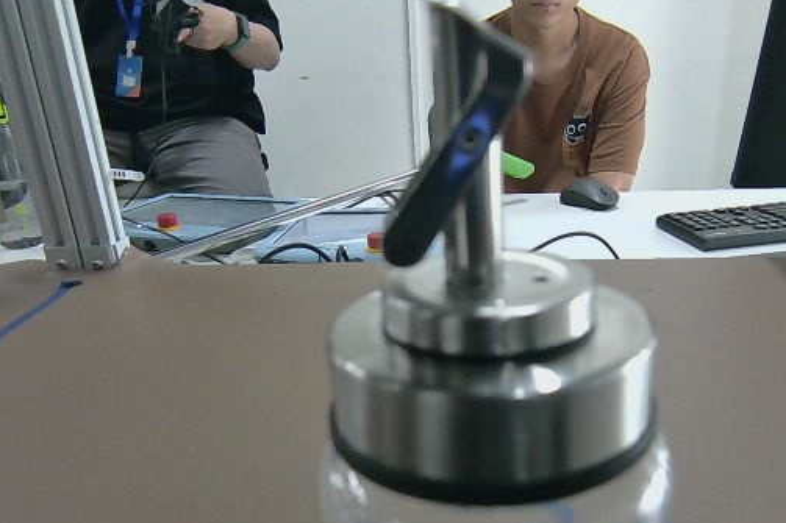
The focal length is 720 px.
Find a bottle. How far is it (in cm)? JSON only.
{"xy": [496, 483], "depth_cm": 10.7}
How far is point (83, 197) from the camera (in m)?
0.621
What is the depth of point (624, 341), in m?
0.116
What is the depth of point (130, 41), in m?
1.563
